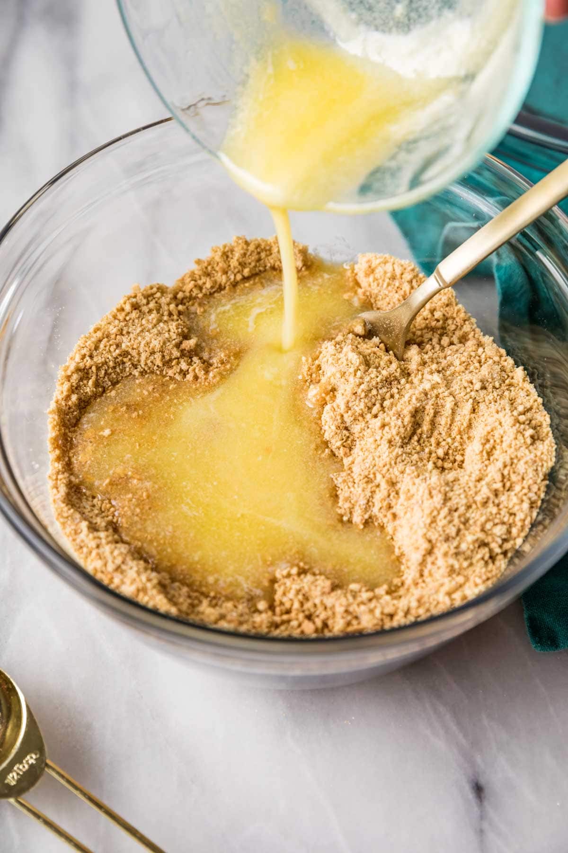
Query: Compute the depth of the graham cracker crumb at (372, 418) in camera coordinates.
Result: The camera is 41.4 centimeters from the graham cracker crumb at (372, 418).
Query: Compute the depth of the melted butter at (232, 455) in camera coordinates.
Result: The camera is 41.7 centimeters from the melted butter at (232, 455).
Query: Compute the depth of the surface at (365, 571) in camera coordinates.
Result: The camera is 39.3 centimeters from the surface at (365, 571).
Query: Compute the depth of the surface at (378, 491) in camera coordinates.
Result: The camera is 40.2 centimeters from the surface at (378, 491).
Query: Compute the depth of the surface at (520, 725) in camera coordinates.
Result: The camera is 40.2 centimeters from the surface at (520, 725).
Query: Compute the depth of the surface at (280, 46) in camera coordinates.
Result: The camera is 37.9 centimeters from the surface at (280, 46).
